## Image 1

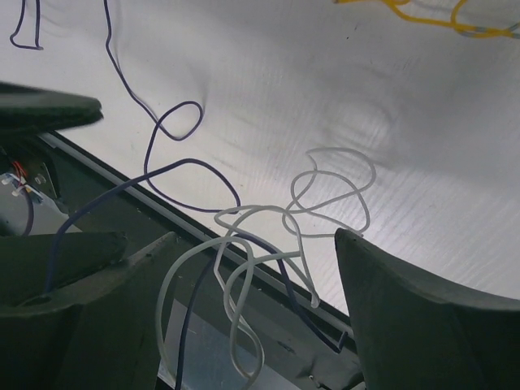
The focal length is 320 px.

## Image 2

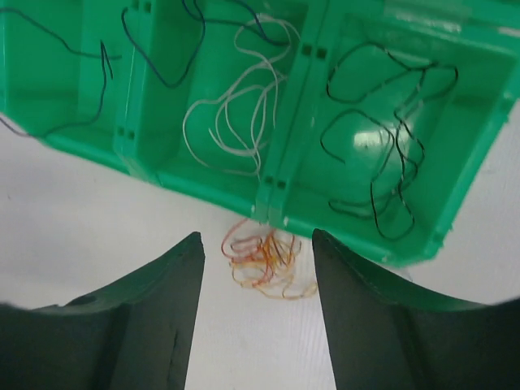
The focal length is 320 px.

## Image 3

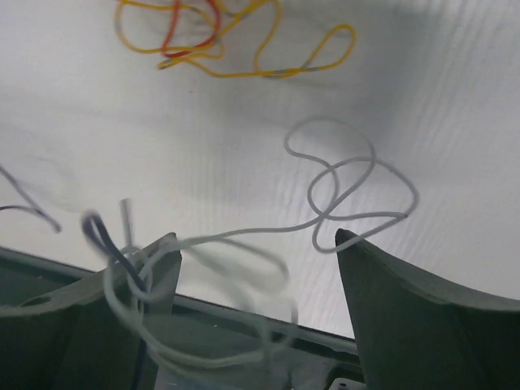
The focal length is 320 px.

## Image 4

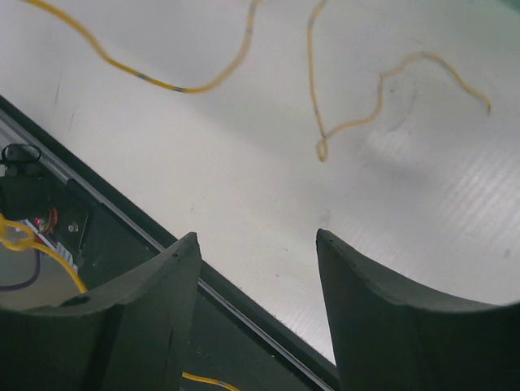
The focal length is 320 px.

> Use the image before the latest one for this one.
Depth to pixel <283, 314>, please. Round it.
10 in
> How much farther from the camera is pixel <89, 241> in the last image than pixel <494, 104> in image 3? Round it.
12 in
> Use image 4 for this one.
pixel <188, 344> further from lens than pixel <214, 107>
yes
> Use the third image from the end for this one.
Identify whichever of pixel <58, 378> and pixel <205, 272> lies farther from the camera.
pixel <205, 272>
